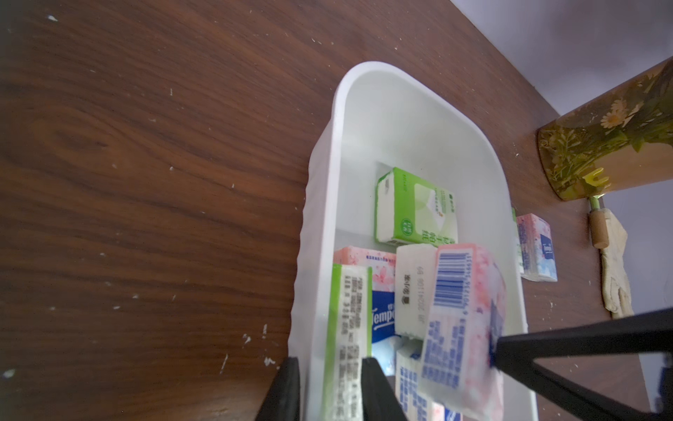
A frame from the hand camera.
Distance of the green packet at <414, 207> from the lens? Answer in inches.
Roughly 7.2 in.

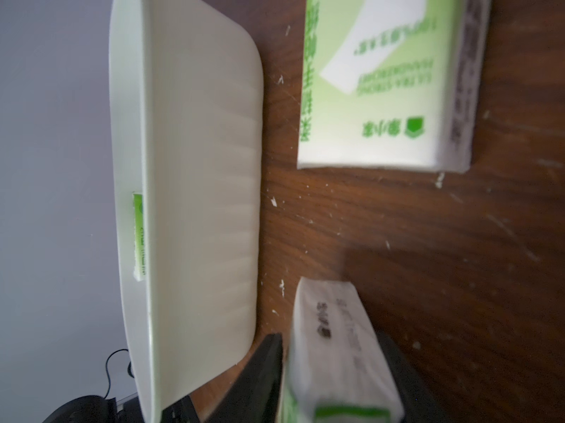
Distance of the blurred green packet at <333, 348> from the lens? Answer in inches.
Roughly 2.7 in.

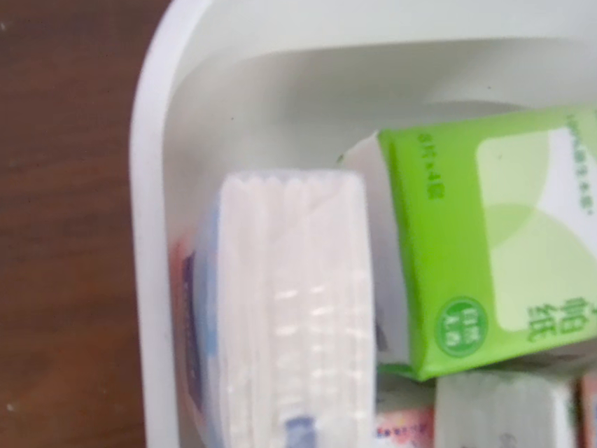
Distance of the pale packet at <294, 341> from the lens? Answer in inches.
Roughly 3.0 in.

